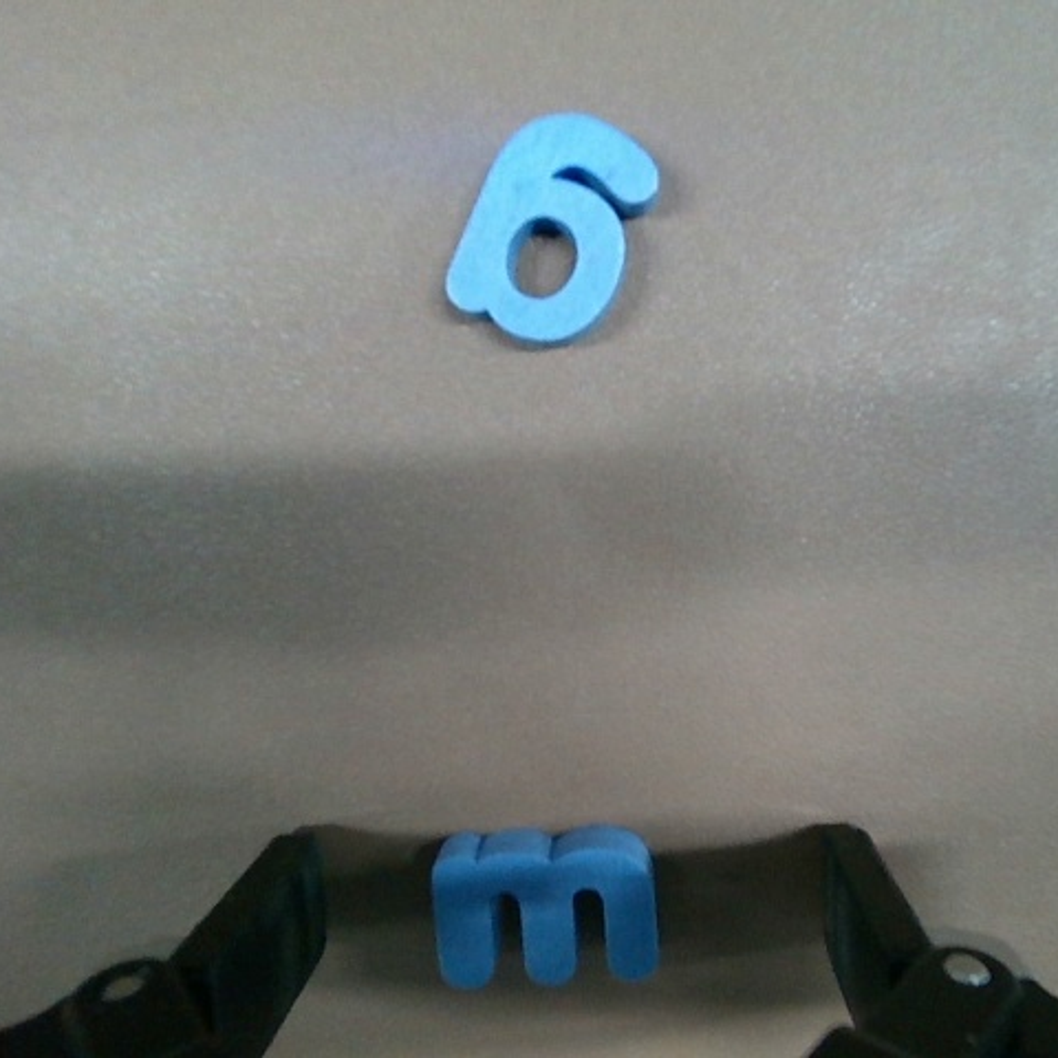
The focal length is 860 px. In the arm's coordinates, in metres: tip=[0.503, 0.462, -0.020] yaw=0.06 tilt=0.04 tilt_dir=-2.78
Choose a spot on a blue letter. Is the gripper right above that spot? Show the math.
Blue letter: pixel (569, 175)
Spot straight below the gripper: (574, 842)
Gap right in the picture ~ 0.004 m
Gap up in the picture ~ 0.117 m
Picture right, in the arm's axes = (cos(yaw), sin(yaw)) = (cos(0.06), sin(0.06)) = (0.998, 0.060)
Picture up, in the arm's axes = (-sin(yaw), cos(yaw)) = (-0.060, 0.998)
Move = gap right * picture right + gap up * picture up = 0.004 * (0.998, 0.060) + 0.117 * (-0.060, 0.998) = (-0.003, 0.117) m
New position = tip + move = (0.503, 0.462) + (-0.003, 0.117) = (0.500, 0.579) m
Distance to move = sqrt((-0.003)**2 + 0.117**2) = 0.117 m
Lined up (within 0.02 m)? 0.117 >= 0.02, so no
